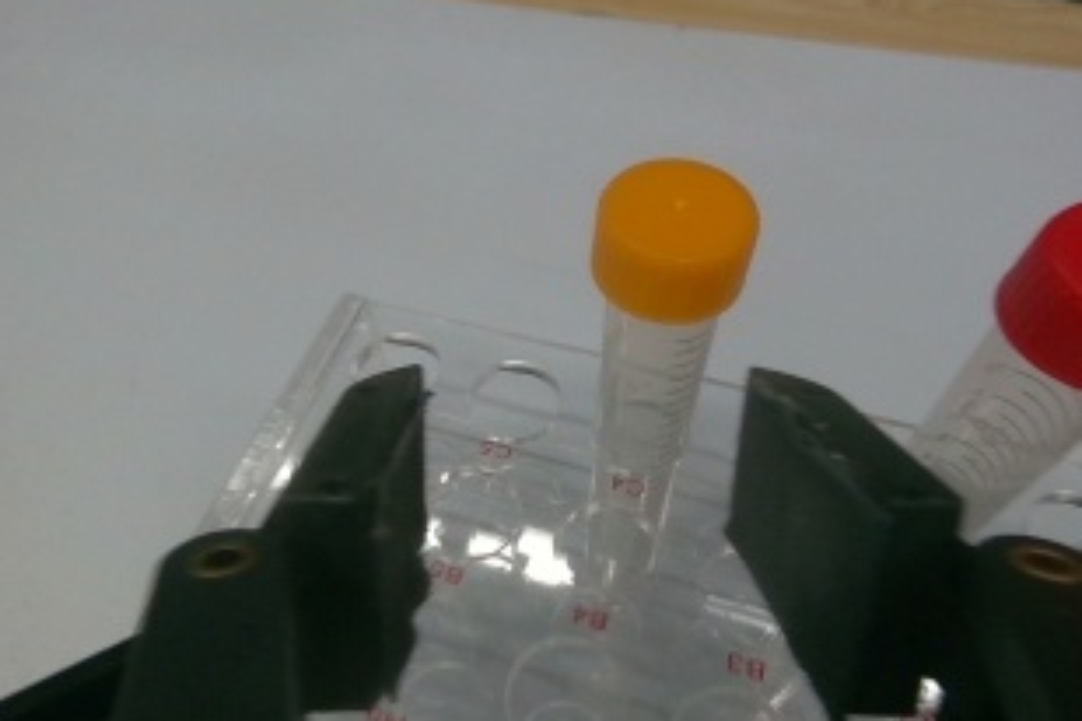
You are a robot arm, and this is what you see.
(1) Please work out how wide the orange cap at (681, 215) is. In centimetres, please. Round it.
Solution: Roughly 2 cm
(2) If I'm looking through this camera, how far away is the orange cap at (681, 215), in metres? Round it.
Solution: Roughly 0.10 m
